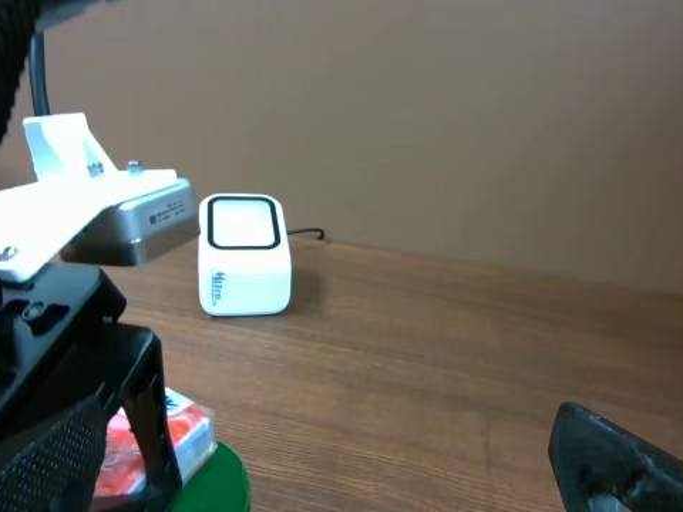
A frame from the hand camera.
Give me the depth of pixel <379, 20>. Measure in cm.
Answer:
approximately 51.9 centimetres
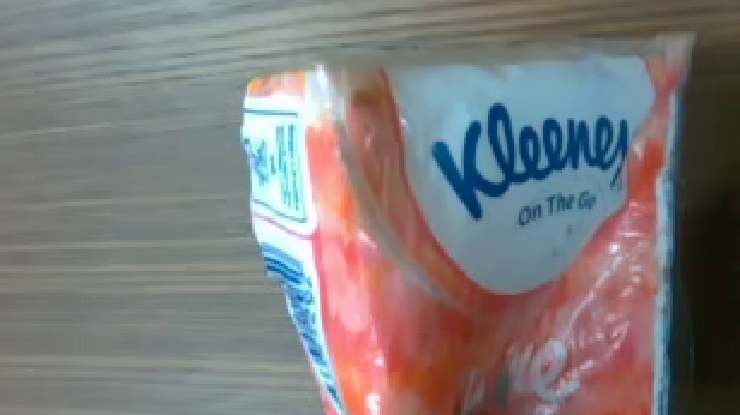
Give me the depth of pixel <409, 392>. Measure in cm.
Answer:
approximately 7.4 centimetres
